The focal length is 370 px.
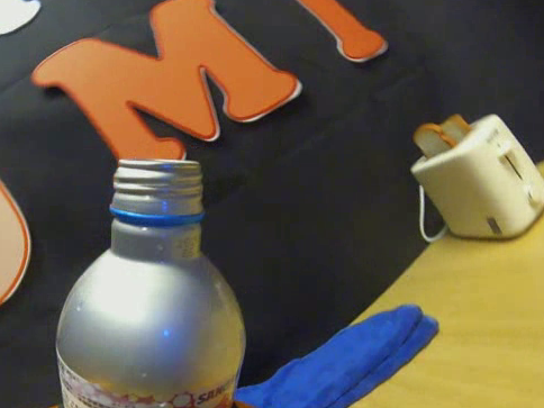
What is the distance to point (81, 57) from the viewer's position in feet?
1.25

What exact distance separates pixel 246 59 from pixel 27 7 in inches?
13.82

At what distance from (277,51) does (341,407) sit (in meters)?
0.49

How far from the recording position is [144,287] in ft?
0.25

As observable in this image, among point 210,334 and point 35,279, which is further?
point 35,279

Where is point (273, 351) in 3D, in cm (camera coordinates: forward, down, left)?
(40.2, 19.6, -1.2)

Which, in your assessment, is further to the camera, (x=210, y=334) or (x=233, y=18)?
(x=233, y=18)

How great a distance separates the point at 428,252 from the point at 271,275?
0.886 feet

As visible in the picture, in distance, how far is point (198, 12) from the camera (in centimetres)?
45.2

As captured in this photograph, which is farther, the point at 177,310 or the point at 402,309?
the point at 402,309

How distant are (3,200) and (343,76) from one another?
508 mm

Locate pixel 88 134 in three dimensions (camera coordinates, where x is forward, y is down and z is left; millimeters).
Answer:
(367, -97, 202)

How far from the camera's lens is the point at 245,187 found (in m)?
0.41

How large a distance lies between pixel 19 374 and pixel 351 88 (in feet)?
2.06

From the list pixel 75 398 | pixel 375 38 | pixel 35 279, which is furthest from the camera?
pixel 375 38

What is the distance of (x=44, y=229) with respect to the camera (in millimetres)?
331

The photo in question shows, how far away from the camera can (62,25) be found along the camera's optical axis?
1.302 ft

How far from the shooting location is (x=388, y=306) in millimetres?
435

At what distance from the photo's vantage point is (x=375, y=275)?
477 mm

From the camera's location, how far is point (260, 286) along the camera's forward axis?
405 mm

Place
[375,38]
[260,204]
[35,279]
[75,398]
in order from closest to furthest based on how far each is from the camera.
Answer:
[75,398]
[35,279]
[260,204]
[375,38]

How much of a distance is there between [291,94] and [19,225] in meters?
0.39

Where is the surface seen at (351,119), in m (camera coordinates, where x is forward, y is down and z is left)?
(0.502, -0.136, -0.121)
